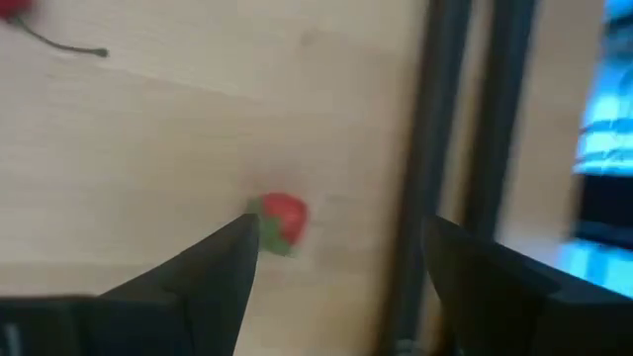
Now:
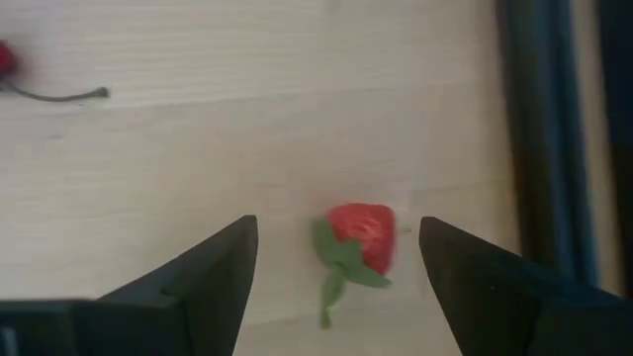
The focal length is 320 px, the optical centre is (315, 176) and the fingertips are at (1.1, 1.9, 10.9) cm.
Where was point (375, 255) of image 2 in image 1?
[288, 233]
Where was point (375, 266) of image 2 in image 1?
[286, 241]
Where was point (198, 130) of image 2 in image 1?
[174, 105]
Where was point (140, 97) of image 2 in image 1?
[133, 65]
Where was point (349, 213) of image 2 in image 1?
[276, 198]
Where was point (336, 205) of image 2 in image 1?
[268, 191]
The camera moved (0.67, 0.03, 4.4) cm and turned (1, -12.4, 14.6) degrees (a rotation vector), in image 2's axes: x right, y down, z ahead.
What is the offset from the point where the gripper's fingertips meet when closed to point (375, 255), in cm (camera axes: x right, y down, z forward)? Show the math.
In image 1: (288, 233)
Lens distortion: small
Without the rotation = (288, 233) rotated by (-1, 12.4, -14.6) degrees = (373, 236)
Shift in y = 236 - 255 = -19 px
Pixels from centre = 236 - 176 = 60 px
Depth = (focal length * move down - pixels from centre * move ahead) / shift = (320 * 0.03 - 60 * 4.4) / (-19) = (9.6 - 264) / (-19) = -254.4 / (-19) = 13.4 cm
Right of the camera = (x - centre x) * depth / focal length = (375 - 315) * 13.4 / 320 = 2.5 cm
Down from the camera = (y - centre y) * depth / focal length = (255 - 176) * 13.4 / 320 = 3.3 cm
From the fingertips = (right, down, depth) - fingertips = (2.5, 3.3, 13.4) - (1.1, 1.9, 10.9) = (1.4, 1.4, 2.5) cm
Between the fingers? no
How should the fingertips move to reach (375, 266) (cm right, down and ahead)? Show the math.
In image 1: (286, 241)
Lens distortion: small
Without the rotation = (286, 241) rotated by (-1, 12.4, -14.6) degrees = (373, 244)
Shift in y = 244 - 266 = -22 px
Pixels from centre = 244 - 176 = 68 px
Depth = (focal length * move down - pixels from centre * move ahead) / shift = (320 * 0.03 - 68 * 4.4) / (-22) = (9.6 - 299.2) / (-22) = -289.6 / (-22) = 13.2 cm
Right of the camera = (x - centre x) * depth / focal length = (375 - 315) * 13.2 / 320 = 2.5 cm
Down from the camera = (y - centre y) * depth / focal length = (266 - 176) * 13.2 / 320 = 3.7 cm
From the fingertips = (right, down, depth) - fingertips = (2.5, 3.7, 13.2) - (1.1, 1.9, 10.9) = (1.4, 1.8, 2.3) cm
Between the fingers? no
